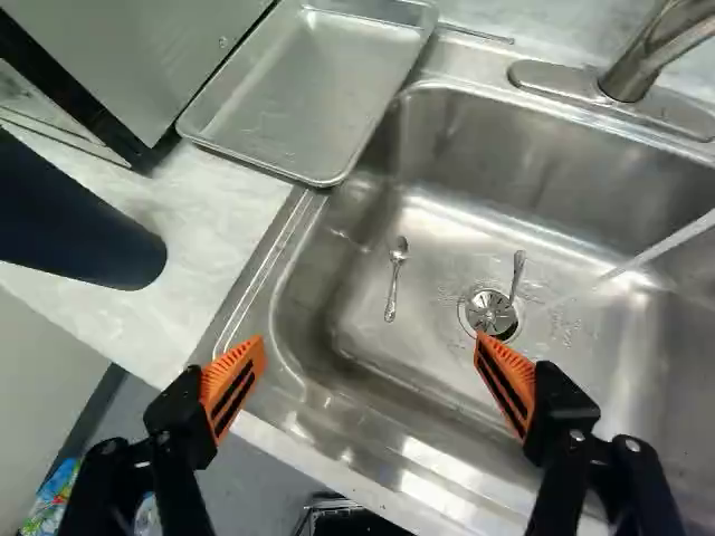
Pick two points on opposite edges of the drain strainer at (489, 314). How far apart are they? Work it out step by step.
Actual size ≈ 10.1 cm
Endpoints: (458, 314), (516, 314)
Size in pixels = 516 - 458 = 58 px
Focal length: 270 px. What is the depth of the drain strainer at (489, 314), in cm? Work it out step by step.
Depth = focal length * actual size / size in pixels = 270 * 10.1 / 58 = 47.0 cm
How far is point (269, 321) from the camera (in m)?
0.272
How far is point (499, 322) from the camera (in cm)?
46.6
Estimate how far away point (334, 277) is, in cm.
40.1
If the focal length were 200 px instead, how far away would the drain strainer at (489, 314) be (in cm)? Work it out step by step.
Depth = focal length * actual size / size in pixels = 200 * 10.1 / 58 = 34.8 cm
